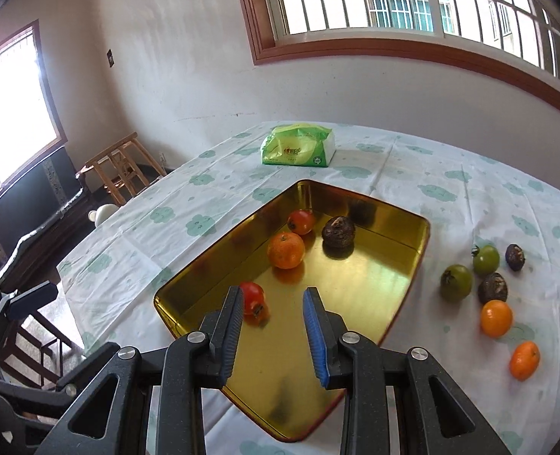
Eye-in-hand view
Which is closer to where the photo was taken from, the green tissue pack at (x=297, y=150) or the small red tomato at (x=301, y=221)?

small red tomato

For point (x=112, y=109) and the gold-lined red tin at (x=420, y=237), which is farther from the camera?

point (x=112, y=109)

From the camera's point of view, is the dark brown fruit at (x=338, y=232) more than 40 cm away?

Nope.

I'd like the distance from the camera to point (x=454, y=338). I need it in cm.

15.4

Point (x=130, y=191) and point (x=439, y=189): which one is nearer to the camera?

point (x=439, y=189)

